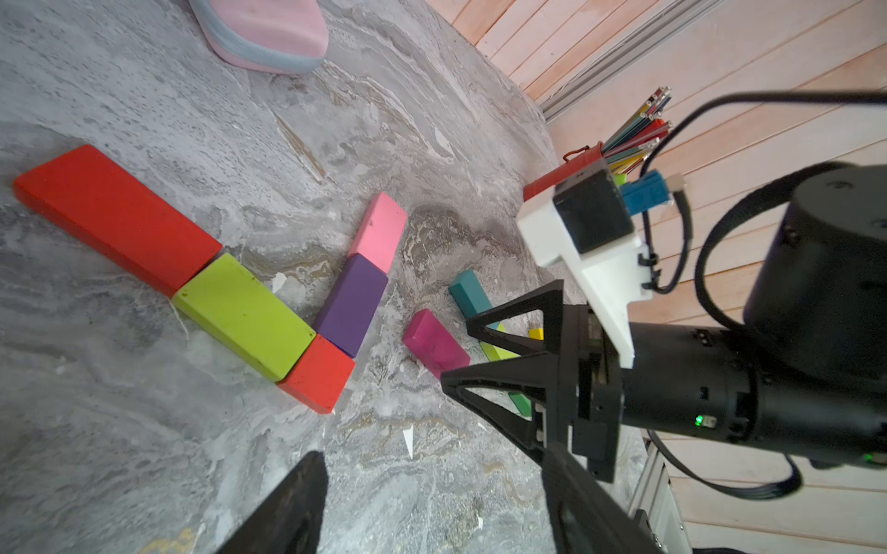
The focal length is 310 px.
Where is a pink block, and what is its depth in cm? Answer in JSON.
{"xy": [380, 231], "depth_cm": 23.0}
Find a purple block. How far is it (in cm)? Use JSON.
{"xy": [346, 314], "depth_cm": 19.2}
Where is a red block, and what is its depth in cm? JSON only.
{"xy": [81, 191], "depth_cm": 12.4}
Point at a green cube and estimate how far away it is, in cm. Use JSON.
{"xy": [223, 298], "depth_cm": 14.8}
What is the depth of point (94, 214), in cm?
12.5
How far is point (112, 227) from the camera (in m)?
0.127
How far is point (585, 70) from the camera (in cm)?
67.9
